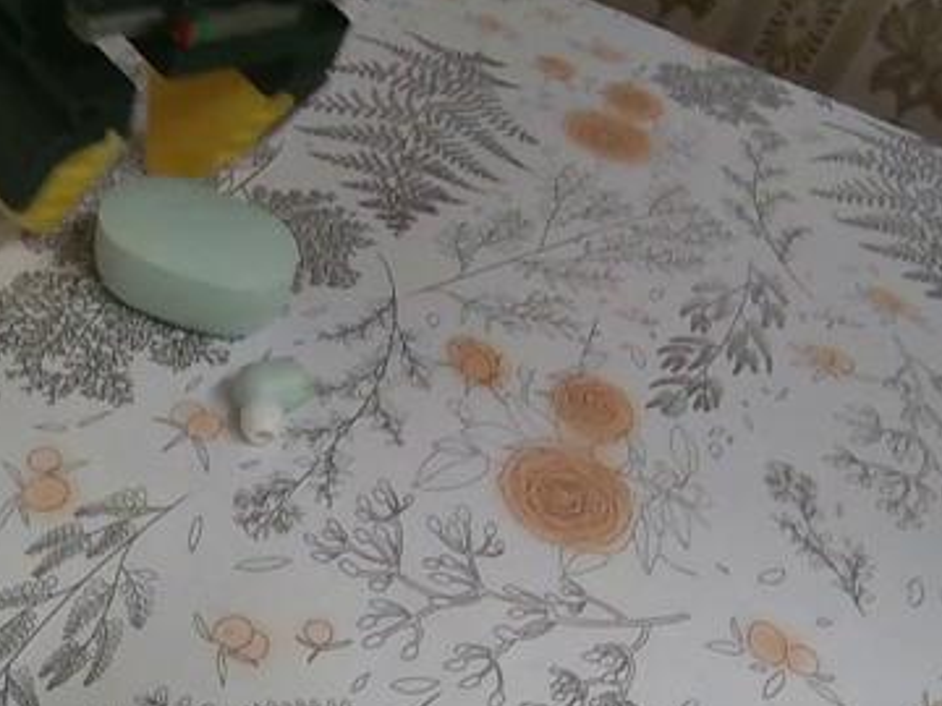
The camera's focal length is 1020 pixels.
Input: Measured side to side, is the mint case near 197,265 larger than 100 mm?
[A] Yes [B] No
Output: [B]
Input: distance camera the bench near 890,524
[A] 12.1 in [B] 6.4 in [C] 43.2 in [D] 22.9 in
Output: [A]
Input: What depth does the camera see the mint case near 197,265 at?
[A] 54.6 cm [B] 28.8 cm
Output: [B]
